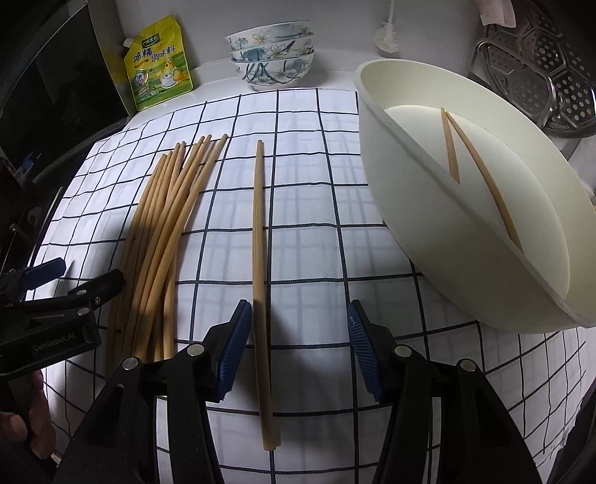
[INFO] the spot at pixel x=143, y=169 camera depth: 199 mm
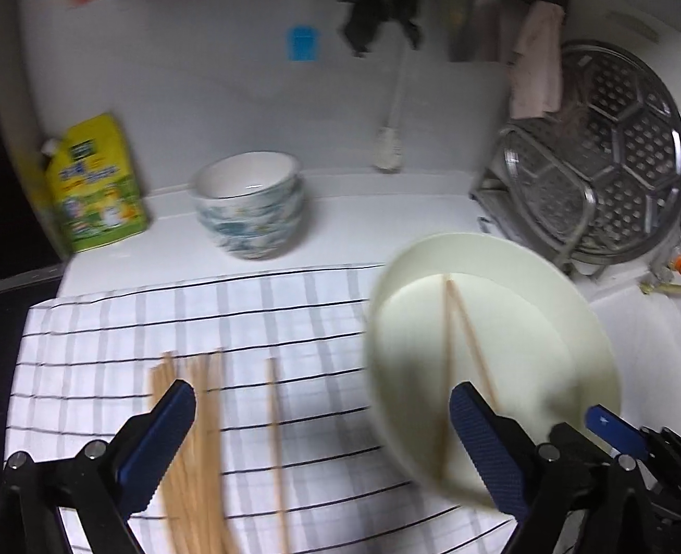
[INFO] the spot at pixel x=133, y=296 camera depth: 299 mm
